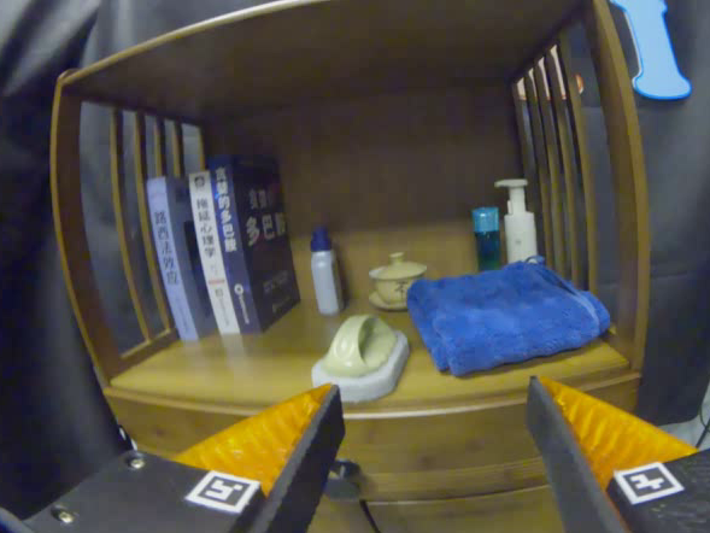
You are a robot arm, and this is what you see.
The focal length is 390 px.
(1) Can you tell how far the wooden cabinet seen at (620, 185) is from the camera?
Solution: ~25.4cm
(2) From where this photo was taken, how far away is the small white bottle seen at (327, 271)?
Solution: ~55.4cm
(3) Depth estimate for the folded blue towel seen at (504, 316), please.
Solution: ~32.6cm
(4) Which is further off, the point seen at (234, 372) or the small dark knob seen at (341, 480)?
Solution: The point seen at (234, 372)
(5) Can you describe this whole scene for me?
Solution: A wooden cabinet with slatted sides holds a few household items, with upright books on the left and a folded blue cloth on the right. Between them are a bottle, a lidded cup and a scrubber with a handle, and two more bottles stand behind the cloth. Gripper jaws with orange pads reach in from the bottom, and dark fabric hangs around the cabinet.
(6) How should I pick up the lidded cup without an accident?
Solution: Lift it gently and keep it level, steadying the loose-looking lid so it doesn't slide off.
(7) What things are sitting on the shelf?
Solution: Books, bottles, a lidded cup, a scrub brush or sponge with a handle, and a towel.
